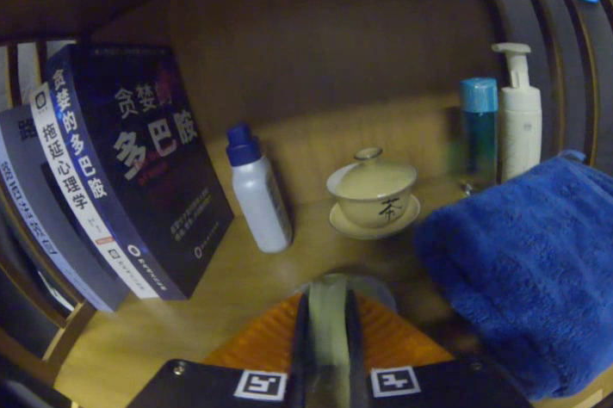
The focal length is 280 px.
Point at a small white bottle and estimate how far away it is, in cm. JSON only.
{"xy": [255, 182], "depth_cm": 23.0}
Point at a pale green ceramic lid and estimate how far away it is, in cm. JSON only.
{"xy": [377, 177], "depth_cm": 23.1}
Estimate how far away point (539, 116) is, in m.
0.217
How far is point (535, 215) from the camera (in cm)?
14.5
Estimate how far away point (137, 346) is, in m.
0.162
